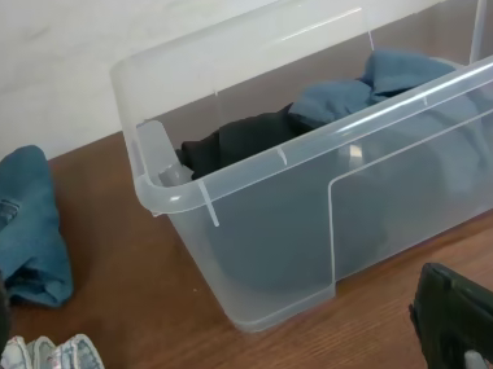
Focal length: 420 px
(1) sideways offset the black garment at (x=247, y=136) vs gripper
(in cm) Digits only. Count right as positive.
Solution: 2.9
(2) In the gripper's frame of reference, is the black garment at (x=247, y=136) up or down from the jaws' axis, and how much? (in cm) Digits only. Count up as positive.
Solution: -10.0
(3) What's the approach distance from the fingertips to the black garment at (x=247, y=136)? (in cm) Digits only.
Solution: 28.8
